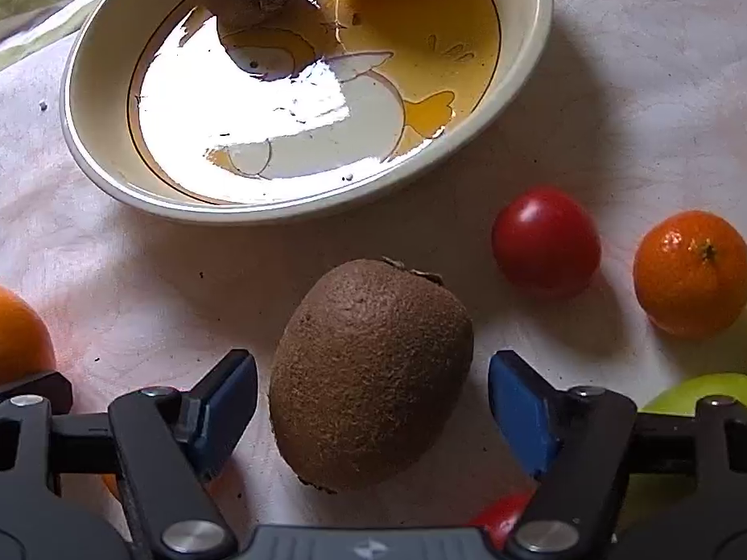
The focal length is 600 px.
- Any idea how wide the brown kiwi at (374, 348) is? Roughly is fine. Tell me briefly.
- Maybe 4 cm.
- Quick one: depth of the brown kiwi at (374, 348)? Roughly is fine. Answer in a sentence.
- It's about 12 cm away.
